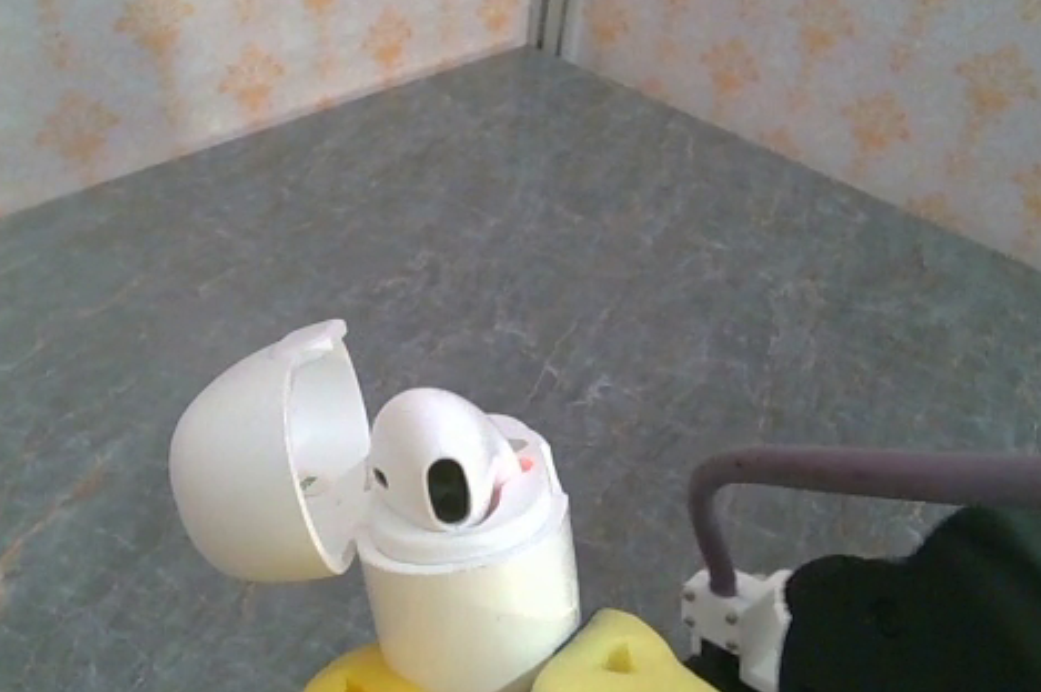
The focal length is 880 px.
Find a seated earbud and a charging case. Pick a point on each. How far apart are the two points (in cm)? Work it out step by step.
Seated earbud: pixel (438, 460), depth ≈ 7.8 cm
Charging case: pixel (471, 593), depth ≈ 7.6 cm
Difference in the image plane ≈ 1.2 cm
Depth difference = 7.8 − 7.6 = 0.2 cm
Distance = √(difference in the image plane² + depth difference²) = √(1.2² + 0.2²) = 1.2 cm
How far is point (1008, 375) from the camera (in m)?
0.53
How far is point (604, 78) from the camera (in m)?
0.83
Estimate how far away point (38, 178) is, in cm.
59.8
